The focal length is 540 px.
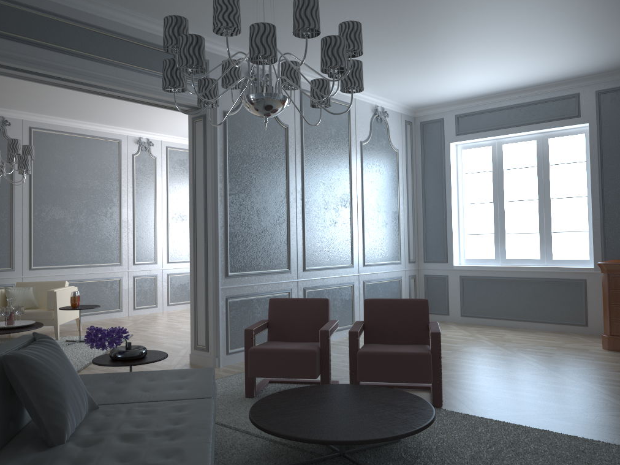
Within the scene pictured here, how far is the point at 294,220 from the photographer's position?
5.33m

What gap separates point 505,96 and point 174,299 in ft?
18.4

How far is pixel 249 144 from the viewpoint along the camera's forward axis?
16.1ft

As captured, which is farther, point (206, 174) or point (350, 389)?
point (206, 174)

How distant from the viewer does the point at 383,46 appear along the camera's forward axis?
4.75 metres

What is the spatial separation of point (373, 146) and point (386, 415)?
4.36m

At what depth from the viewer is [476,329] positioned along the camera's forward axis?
6.25 metres

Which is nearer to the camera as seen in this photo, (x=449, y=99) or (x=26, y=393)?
(x=26, y=393)

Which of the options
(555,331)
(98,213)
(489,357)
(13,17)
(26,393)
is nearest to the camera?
(26,393)

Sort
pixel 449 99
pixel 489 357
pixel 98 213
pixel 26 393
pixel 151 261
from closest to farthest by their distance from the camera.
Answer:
pixel 26 393 → pixel 489 357 → pixel 449 99 → pixel 98 213 → pixel 151 261

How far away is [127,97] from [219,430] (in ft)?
8.65

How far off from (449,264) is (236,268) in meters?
3.19

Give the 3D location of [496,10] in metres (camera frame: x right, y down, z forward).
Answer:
(1.40, -1.66, 4.04)

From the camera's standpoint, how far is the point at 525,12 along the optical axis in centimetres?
409

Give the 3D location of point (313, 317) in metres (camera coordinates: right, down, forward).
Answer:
(0.02, 0.61, 3.90)

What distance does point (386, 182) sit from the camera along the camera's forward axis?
660 centimetres

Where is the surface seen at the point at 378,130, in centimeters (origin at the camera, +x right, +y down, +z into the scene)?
(83, -122, 651)

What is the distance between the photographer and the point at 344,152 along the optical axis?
5971 millimetres

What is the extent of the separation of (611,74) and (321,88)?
416 cm

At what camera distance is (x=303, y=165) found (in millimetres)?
5435

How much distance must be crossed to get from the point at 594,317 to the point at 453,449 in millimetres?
3867

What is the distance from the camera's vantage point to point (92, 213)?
7.58 m
